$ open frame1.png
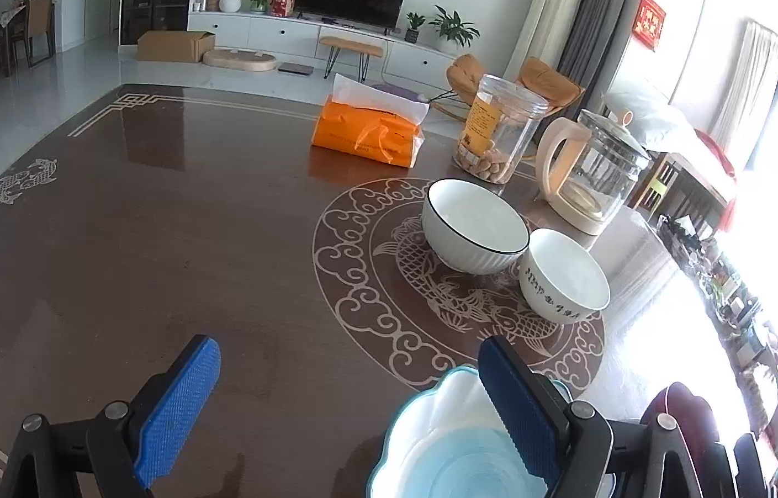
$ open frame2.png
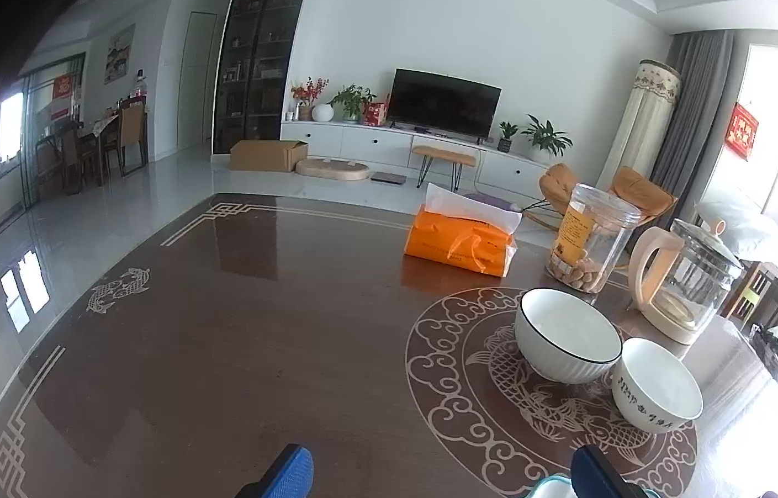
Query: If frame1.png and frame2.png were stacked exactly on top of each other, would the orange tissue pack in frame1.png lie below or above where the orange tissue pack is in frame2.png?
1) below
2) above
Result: 2) above
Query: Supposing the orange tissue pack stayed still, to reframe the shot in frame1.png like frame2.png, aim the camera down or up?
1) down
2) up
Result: 2) up
